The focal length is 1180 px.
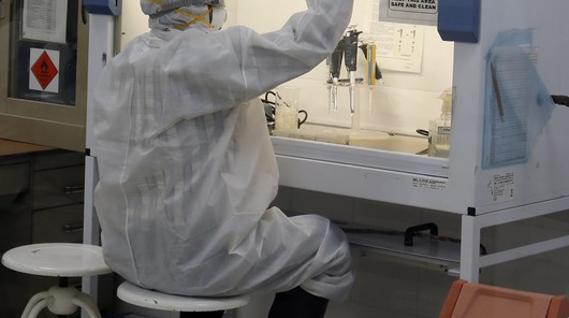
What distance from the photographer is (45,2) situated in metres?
3.86

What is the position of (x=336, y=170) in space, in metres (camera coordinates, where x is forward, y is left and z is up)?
(2.97, -0.13, -0.03)

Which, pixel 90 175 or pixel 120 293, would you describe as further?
pixel 90 175

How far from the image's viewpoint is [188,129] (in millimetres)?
2800

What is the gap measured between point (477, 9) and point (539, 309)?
686 millimetres

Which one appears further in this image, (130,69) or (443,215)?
(443,215)

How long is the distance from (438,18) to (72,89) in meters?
1.53

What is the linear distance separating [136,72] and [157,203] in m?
0.32

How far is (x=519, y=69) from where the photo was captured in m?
2.87

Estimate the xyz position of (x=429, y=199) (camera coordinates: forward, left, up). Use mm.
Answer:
(2820, -345, -95)

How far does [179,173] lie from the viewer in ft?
9.19

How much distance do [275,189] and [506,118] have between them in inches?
23.0

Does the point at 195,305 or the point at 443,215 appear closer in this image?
the point at 195,305

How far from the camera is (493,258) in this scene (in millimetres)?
2888

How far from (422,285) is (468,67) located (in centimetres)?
95

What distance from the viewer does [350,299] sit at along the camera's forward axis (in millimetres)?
3672

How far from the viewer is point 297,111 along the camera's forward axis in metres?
3.33

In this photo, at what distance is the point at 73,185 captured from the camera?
4.00 metres

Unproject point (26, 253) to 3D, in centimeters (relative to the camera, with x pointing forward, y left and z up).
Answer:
(307, 67, -25)

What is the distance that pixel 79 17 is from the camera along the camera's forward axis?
381cm

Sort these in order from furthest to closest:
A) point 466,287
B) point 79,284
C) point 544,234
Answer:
1. point 79,284
2. point 544,234
3. point 466,287

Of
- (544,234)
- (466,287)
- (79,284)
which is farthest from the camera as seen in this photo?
(79,284)

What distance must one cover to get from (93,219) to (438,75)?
109 centimetres
